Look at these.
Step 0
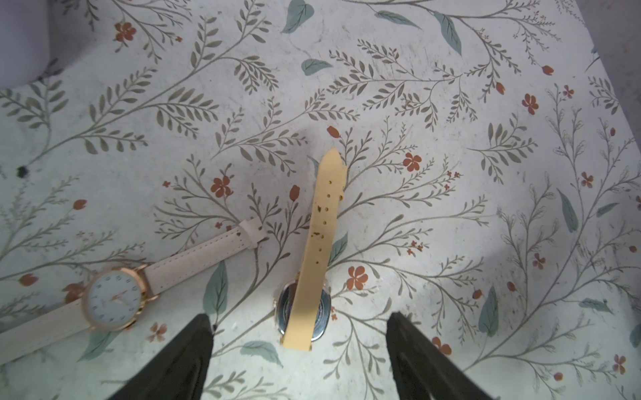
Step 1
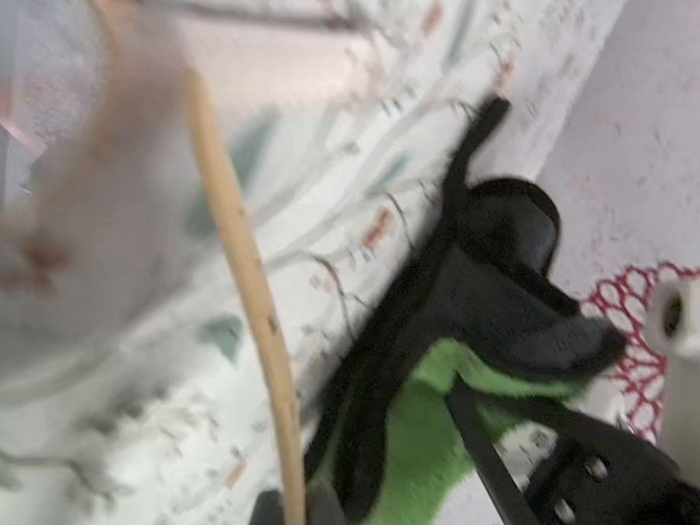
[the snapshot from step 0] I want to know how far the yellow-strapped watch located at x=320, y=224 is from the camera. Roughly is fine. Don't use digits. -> fourteen centimetres
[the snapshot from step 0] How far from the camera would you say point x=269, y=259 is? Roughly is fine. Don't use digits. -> fourteen centimetres
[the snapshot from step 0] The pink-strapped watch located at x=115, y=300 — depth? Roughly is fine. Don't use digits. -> twelve centimetres
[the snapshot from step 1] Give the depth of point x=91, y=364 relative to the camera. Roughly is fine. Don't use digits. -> ten centimetres
